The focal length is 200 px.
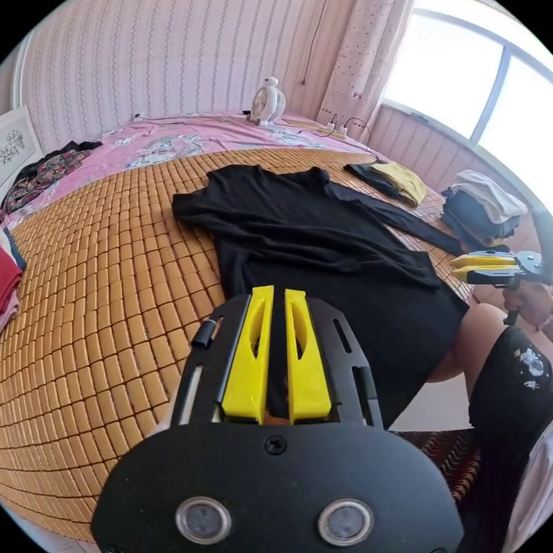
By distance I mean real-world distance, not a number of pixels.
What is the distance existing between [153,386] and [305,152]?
1.056 m

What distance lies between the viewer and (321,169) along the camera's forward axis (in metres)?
0.607

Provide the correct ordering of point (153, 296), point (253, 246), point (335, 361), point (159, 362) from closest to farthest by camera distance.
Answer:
point (335, 361) → point (159, 362) → point (153, 296) → point (253, 246)

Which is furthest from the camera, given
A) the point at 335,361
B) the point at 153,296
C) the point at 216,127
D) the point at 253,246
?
the point at 216,127

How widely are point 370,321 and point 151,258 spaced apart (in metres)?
0.424

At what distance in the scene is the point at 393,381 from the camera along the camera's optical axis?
263 millimetres

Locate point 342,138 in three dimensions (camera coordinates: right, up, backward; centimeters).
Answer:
(49.1, 105.9, -127.9)

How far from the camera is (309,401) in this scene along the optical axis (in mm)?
60

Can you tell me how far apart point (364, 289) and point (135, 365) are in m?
0.410

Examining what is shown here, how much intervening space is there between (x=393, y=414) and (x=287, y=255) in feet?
1.093

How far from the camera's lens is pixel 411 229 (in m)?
0.567

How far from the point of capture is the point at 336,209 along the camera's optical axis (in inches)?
21.44

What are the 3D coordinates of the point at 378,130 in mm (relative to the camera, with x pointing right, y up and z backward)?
(1039, 1547, -1612)

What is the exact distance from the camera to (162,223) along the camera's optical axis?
41.0cm

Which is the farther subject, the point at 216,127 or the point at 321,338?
the point at 216,127

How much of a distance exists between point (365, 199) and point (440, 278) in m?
0.359

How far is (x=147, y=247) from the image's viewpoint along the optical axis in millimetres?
357

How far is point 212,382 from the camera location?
0.214ft

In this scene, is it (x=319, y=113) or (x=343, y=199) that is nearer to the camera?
(x=343, y=199)

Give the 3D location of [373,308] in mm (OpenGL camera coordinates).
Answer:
(181, -58, -343)

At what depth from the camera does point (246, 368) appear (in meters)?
0.072

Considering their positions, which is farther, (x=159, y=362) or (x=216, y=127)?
(x=216, y=127)

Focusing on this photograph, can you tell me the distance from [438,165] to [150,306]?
2198mm
